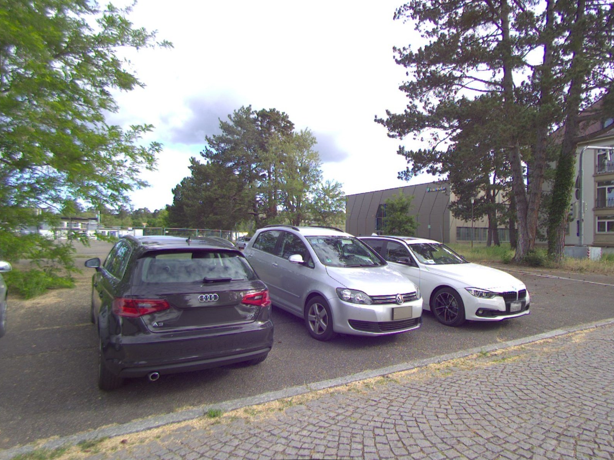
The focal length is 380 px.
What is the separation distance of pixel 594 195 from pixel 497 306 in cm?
4437

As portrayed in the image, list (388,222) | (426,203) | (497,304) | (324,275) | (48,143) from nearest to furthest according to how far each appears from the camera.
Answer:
(324,275) → (497,304) → (48,143) → (388,222) → (426,203)

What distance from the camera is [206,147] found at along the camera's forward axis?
50283mm

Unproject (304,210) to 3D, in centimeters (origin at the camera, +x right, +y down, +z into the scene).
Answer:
(-30, -218, 4350)

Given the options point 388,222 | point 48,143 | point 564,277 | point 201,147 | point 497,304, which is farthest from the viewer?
point 201,147

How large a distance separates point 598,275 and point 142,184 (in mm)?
17285

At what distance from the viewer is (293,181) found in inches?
1646

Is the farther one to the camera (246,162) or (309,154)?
(246,162)

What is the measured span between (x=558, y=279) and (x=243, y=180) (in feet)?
133

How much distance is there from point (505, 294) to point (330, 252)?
3164 mm

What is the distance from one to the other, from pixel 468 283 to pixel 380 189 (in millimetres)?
65382

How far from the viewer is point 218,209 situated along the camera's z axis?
46.0m

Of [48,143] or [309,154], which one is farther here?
[309,154]

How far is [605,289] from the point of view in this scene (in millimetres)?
10676

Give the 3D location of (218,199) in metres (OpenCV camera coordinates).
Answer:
(-10.73, -3.59, 46.06)

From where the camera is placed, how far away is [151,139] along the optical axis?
10.9 m

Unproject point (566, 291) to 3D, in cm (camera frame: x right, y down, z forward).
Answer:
(709, 161, 1012)

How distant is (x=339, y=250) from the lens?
757cm

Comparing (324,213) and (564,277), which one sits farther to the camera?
(324,213)

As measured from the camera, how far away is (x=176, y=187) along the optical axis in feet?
243

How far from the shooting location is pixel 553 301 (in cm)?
851

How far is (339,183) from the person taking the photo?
45.6 m

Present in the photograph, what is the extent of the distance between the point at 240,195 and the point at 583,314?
42774 millimetres
